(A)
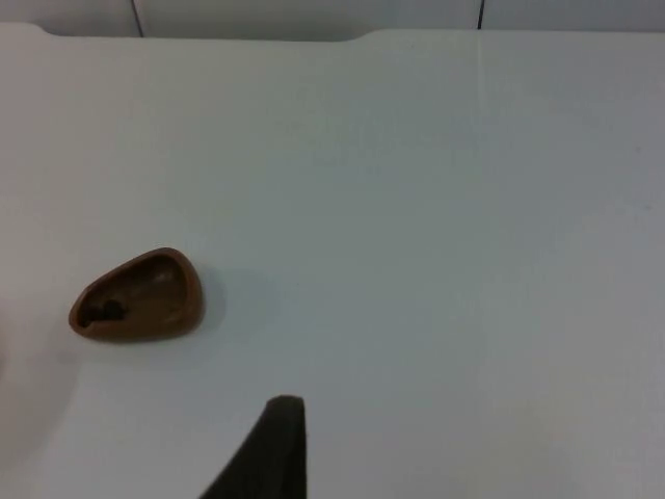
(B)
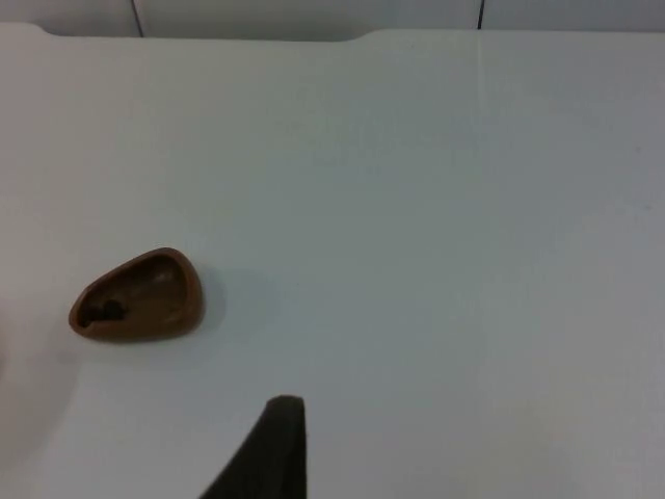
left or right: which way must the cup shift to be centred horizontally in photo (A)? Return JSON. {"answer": "right"}
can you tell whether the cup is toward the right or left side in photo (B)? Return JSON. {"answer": "left"}
